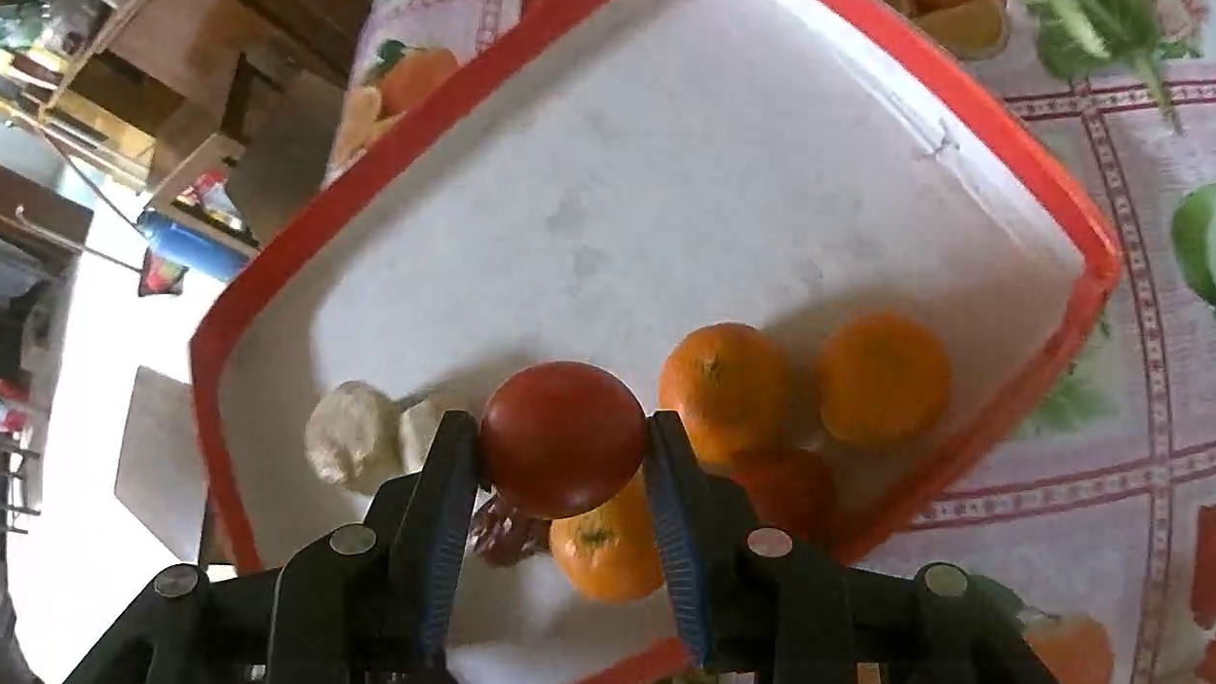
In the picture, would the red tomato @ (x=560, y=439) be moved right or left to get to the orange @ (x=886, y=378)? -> Right
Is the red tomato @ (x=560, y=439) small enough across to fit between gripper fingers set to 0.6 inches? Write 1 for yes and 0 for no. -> 0
